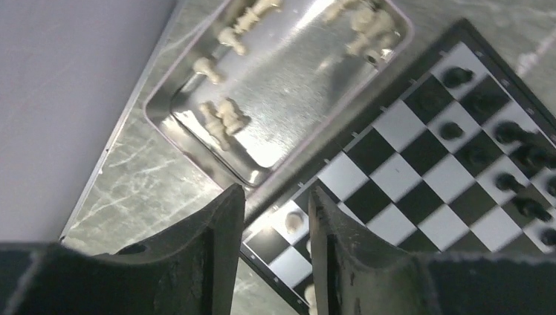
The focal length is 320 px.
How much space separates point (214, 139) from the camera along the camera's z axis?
303mm

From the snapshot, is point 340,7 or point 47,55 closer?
point 47,55

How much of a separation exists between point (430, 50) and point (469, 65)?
3.2 cm

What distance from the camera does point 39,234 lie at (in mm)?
343

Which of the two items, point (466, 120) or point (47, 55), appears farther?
point (466, 120)

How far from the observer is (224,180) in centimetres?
31.1

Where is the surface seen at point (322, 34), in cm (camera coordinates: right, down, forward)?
(3.8, -10.5, 27.1)

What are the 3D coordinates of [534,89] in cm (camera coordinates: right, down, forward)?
(21.7, -5.8, 26.1)

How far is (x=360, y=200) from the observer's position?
28.2 centimetres

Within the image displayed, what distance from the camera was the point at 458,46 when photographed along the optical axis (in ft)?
0.810

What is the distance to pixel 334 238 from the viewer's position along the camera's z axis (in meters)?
0.085

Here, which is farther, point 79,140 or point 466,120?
point 79,140

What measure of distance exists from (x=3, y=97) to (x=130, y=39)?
4.26 inches

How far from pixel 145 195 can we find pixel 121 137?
2.46 inches

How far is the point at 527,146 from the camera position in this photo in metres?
0.252

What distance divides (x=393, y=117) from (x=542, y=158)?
0.123 meters

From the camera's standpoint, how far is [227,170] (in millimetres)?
310

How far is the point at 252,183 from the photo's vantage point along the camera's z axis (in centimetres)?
31.0

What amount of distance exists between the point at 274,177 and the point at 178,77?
0.401ft

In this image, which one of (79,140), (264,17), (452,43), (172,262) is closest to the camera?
(172,262)

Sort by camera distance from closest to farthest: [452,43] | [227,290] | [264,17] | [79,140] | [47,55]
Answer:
[227,290] < [47,55] < [452,43] < [264,17] < [79,140]

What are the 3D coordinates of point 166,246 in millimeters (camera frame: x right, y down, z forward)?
(-27, 22, 79)

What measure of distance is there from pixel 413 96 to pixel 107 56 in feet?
0.844
